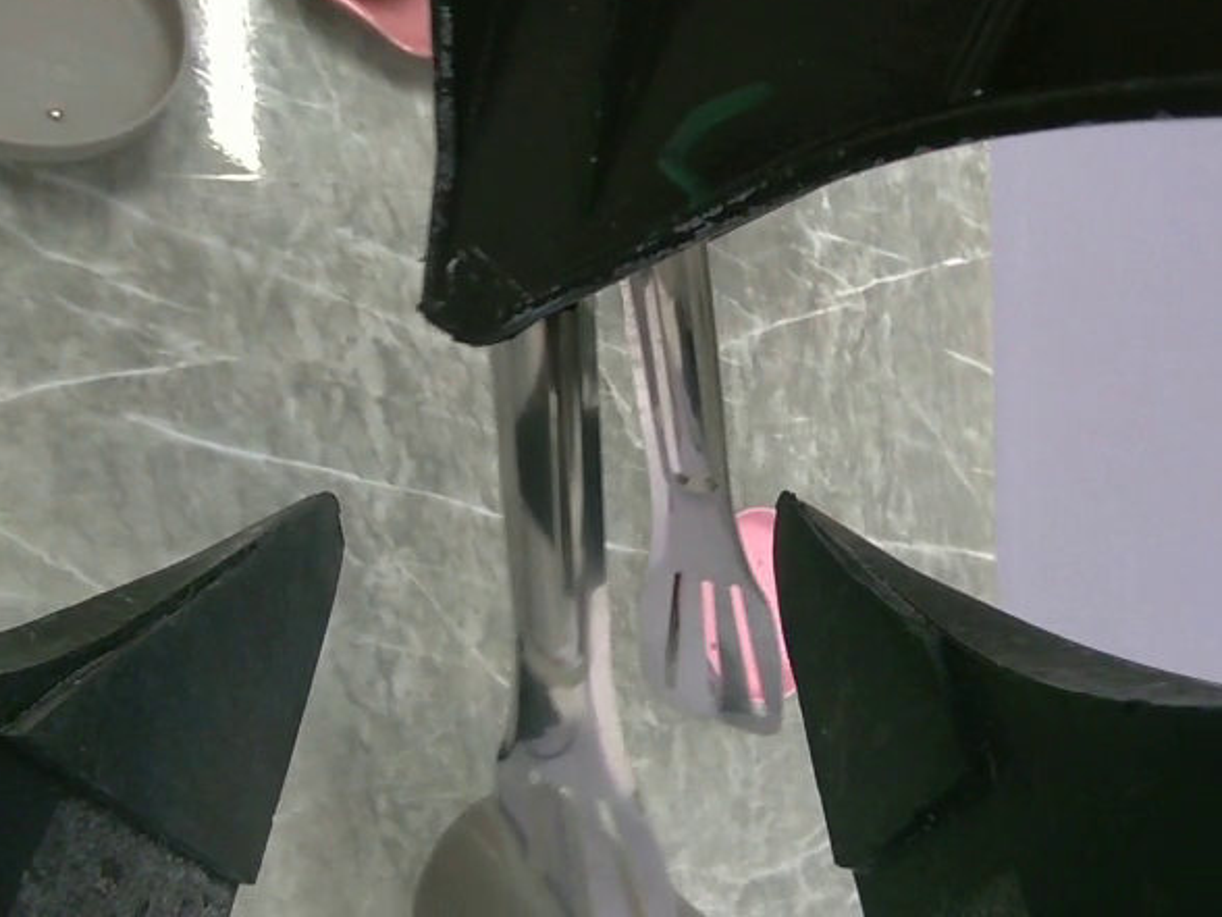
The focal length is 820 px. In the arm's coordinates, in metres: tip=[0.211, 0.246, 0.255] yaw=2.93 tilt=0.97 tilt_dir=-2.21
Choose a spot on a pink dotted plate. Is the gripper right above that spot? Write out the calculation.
Pink dotted plate: at (402, 17)
Going straight down, the gripper lands at: (281, 443)
Gap right in the image ≈ 0.051 m
Gap up in the image ≈ 0.193 m
Image right, in the arm's axes = (cos(yaw), sin(yaw)) = (cos(2.93), sin(2.93)) = (-0.978, 0.210)
Image up, in the arm's axes = (-sin(yaw), cos(yaw)) = (-0.210, -0.978)
Move = gap right · image right + gap up · image up = 0.051 · (-0.978, 0.210) + 0.193 · (-0.210, -0.978) = (-0.090, -0.178) m
Goal = tip + move = (0.211, 0.246) + (-0.090, -0.178) = (0.121, 0.068) m
Length of the move = √((-0.090)² + (-0.178)²) = 0.199 m
Lined up (within 0.02 m)? 0.199 ≥ 0.02, so no
